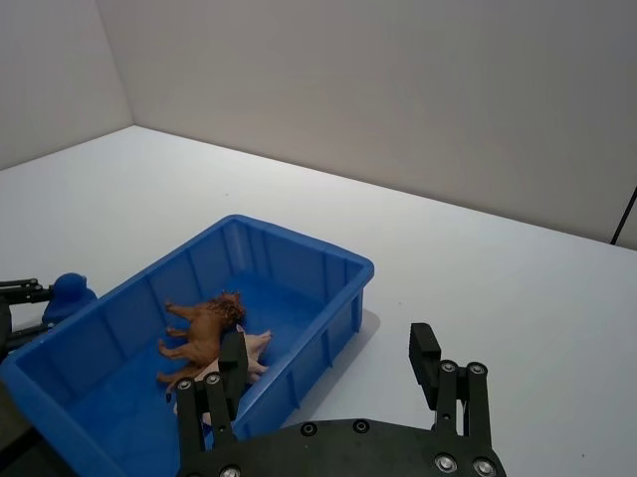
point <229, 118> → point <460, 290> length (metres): 0.524
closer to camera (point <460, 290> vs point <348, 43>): point <460, 290>
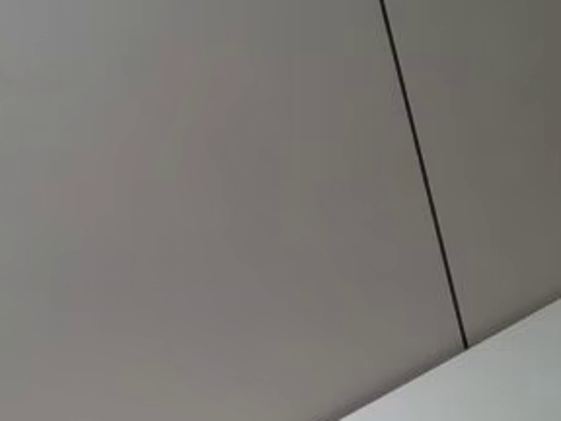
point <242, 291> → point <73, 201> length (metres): 0.136
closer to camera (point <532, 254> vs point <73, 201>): point <73, 201>
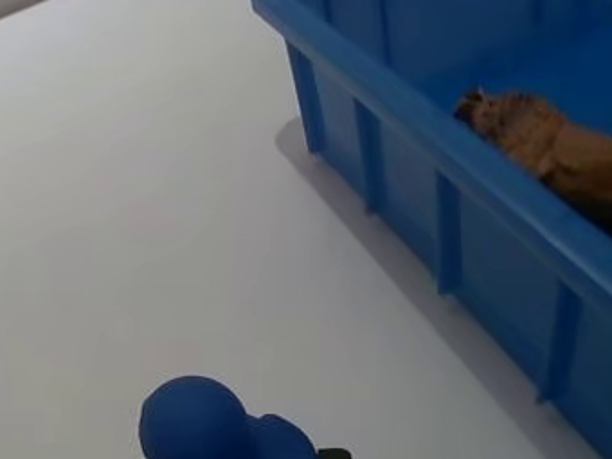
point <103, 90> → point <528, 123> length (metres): 0.206
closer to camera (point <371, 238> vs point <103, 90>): point <371, 238>
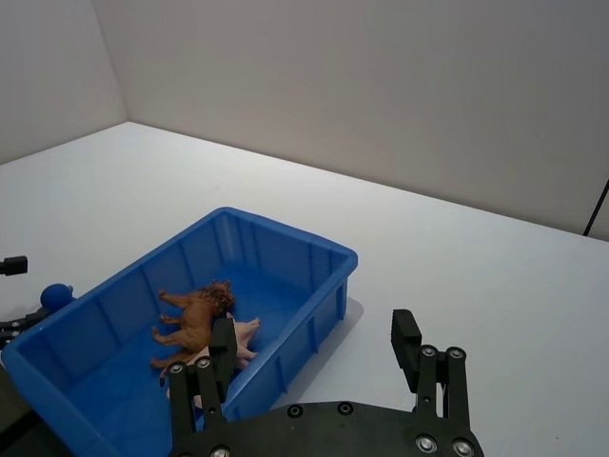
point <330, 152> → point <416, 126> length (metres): 0.155
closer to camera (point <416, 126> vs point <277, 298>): point <277, 298>
